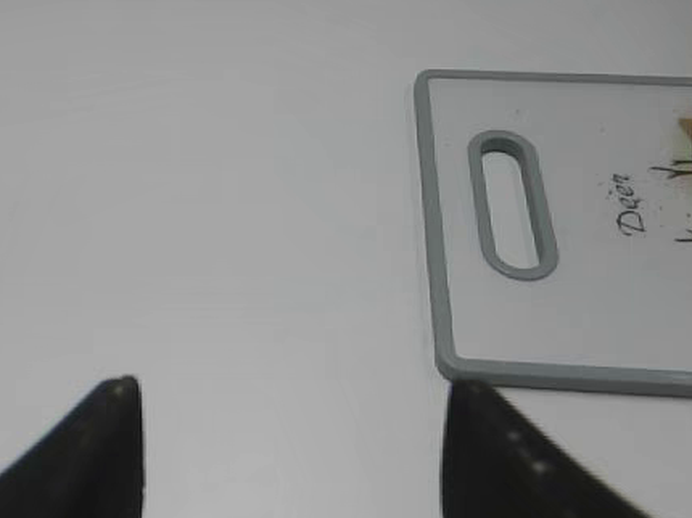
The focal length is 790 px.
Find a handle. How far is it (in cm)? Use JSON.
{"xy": [504, 142], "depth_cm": 47.8}
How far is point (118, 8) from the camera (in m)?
0.573
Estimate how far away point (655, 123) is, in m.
0.486
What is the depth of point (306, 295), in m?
0.412
